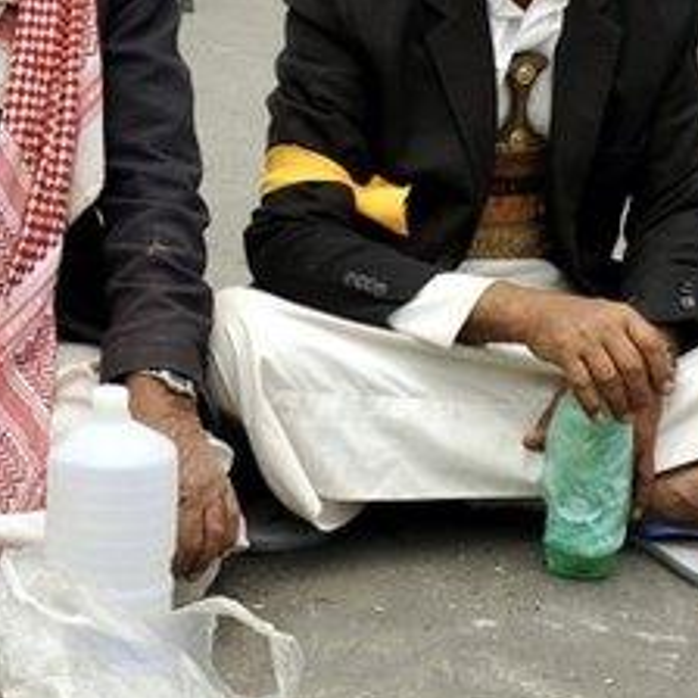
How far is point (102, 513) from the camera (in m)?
3.215
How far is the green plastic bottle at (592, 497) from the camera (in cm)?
398.0
